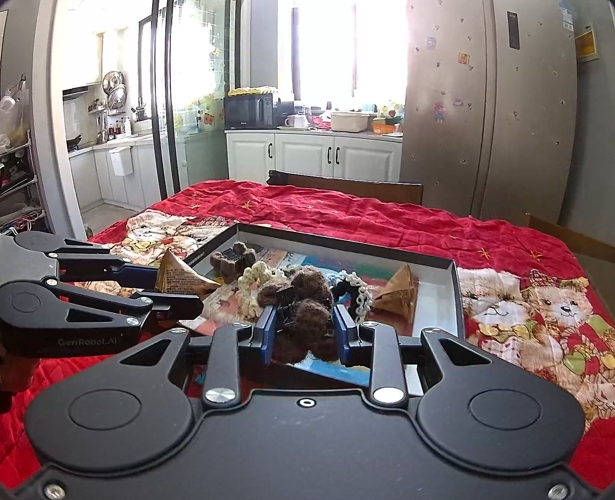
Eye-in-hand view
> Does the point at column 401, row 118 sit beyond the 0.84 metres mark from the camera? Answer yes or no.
Yes
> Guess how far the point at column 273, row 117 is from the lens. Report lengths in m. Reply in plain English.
The depth of the point at column 273, row 117 is 1.92 metres.
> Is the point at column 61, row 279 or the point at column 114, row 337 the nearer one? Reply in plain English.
Between the point at column 61, row 279 and the point at column 114, row 337, the lens is nearest to the point at column 114, row 337.
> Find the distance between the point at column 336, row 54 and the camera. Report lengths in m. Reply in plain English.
The point at column 336, row 54 appears at a camera distance of 1.93 metres.
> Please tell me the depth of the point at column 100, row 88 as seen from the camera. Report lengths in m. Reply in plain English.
The point at column 100, row 88 appears at a camera distance of 2.67 metres.
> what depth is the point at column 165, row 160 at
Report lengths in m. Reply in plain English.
The distance between the lens and the point at column 165, row 160 is 1.80 metres.
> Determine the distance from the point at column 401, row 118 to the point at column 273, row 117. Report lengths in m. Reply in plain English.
The distance separating the point at column 401, row 118 and the point at column 273, row 117 is roughly 0.89 metres.
